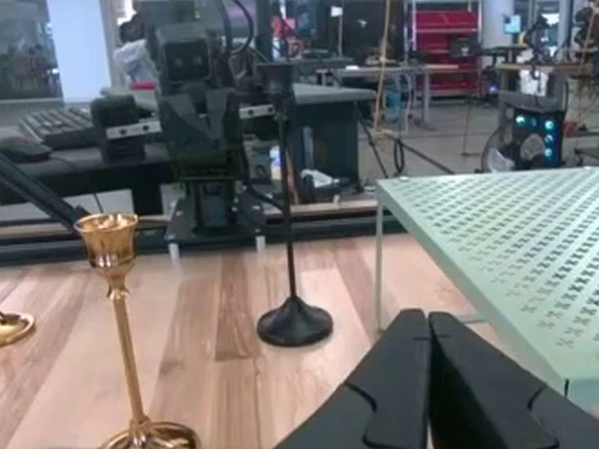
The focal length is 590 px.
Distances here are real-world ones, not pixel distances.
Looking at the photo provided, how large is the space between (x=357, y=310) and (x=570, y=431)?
0.51m

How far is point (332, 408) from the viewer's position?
0.07 m

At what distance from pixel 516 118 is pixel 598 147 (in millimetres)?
944

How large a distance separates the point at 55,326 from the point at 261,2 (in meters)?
0.63

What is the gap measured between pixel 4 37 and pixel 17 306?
3.76m

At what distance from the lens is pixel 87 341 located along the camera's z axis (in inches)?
21.37

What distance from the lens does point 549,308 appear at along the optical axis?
242 mm

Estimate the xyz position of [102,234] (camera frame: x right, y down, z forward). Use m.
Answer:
(-0.100, 0.005, 0.317)

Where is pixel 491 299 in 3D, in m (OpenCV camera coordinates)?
(0.085, 0.033, 0.252)

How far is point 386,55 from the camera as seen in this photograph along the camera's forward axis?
4229mm

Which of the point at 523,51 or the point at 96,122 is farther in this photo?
the point at 523,51

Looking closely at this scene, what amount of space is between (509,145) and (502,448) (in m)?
3.84

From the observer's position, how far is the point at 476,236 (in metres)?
0.34

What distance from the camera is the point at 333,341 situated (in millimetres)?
512

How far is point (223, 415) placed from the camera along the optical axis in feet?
1.38

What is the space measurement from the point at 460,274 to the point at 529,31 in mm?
4308

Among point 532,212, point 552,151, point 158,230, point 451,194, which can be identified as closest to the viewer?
point 532,212

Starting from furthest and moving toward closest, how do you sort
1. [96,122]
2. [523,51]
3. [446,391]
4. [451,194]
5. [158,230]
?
[523,51], [158,230], [96,122], [451,194], [446,391]

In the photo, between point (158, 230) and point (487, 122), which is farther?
point (487, 122)

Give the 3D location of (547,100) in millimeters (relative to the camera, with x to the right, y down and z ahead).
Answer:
(1715, -858, 3891)

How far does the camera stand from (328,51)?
4.13 metres

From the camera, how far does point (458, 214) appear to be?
0.38 m

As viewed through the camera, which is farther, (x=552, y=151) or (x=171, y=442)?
(x=552, y=151)
